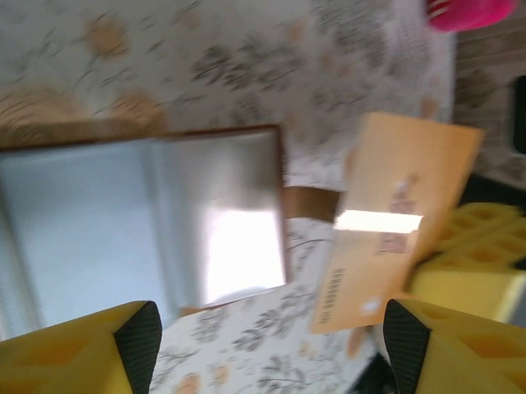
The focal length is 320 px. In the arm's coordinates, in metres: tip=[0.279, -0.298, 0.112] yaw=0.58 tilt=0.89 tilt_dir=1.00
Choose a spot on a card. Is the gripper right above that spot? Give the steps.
Card: at (394, 222)
Spot straight below the gripper: (138, 258)
Offset right in the picture ~ 0.051 m
Offset up in the picture ~ 0.021 m
Picture right, in the arm's axes = (cos(yaw), sin(yaw)) = (cos(0.58), sin(0.58)) = (0.836, 0.548)
Picture up, in the arm's axes = (-sin(yaw), cos(yaw)) = (-0.548, 0.836)
Move = offset right * picture right + offset up * picture up = 0.051 * (0.836, 0.548) + 0.021 * (-0.548, 0.836) = (0.031, 0.046) m
New position = tip + move = (0.279, -0.298) + (0.031, 0.046) = (0.310, -0.252) m
Distance to move = sqrt(0.031**2 + 0.046**2) = 0.055 m
Lined up (within 0.02 m)? 0.055 >= 0.02, so no
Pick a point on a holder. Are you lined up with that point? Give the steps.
Holder: at (140, 222)
Spot straight below the gripper: (138, 258)
Offset right in the picture ~ 0.002 m
Offset up in the picture ~ 0.016 m
Picture right, in the arm's axes = (cos(yaw), sin(yaw)) = (cos(0.58), sin(0.58)) = (0.836, 0.548)
Picture up, in the arm's axes = (-sin(yaw), cos(yaw)) = (-0.548, 0.836)
Move = offset right * picture right + offset up * picture up = 0.002 * (0.836, 0.548) + 0.016 * (-0.548, 0.836) = (-0.007, 0.014) m
New position = tip + move = (0.279, -0.298) + (-0.007, 0.014) = (0.272, -0.284) m
Distance to move = sqrt((-0.007)**2 + 0.014**2) = 0.016 m
Lined up (within 0.02 m)? 0.016 < 0.02, so yes
